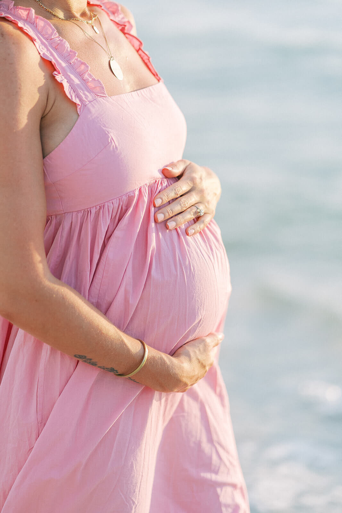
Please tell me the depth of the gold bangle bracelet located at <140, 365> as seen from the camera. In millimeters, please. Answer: 1227 mm or so.
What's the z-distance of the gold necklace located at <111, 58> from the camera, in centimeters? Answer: It's about 132.5 cm away.
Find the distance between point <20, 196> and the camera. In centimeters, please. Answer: About 112.1 cm from the camera.
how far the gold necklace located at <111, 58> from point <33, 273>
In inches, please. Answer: They're about 15.1 in apart.
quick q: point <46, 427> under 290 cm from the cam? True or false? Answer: True.
